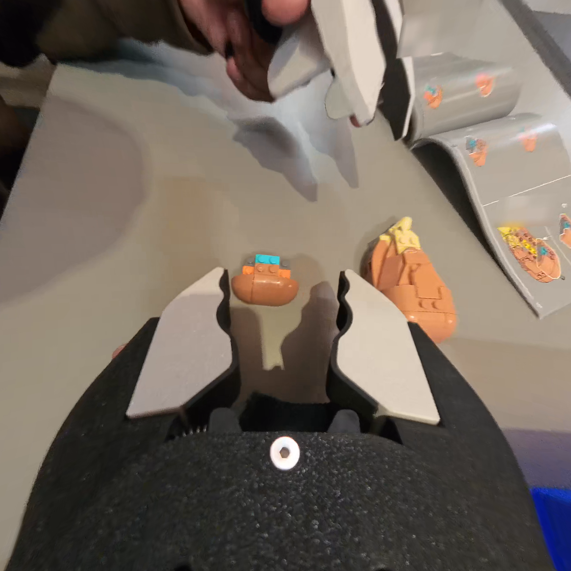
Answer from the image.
- Of the point at column 387, row 414 and the point at column 494, row 265, which lies nearer to the camera?
- The point at column 387, row 414
- Figure out whether the point at column 268, row 402 or the point at column 8, row 221 is nearer the camera.
- The point at column 268, row 402
- For this photo, is the point at column 423, row 520 or the point at column 539, row 84 closer to the camera?
- The point at column 423, row 520
- Less than 0.27 m from the camera: is that where the point at column 484, row 307 is?
- Yep
- Next, the distance between the point at column 423, row 520 and the point at column 484, row 307.
- 0.189 m
- Please estimate how far the point at column 8, row 221 lies from the point at column 268, row 402.
- 0.216 m
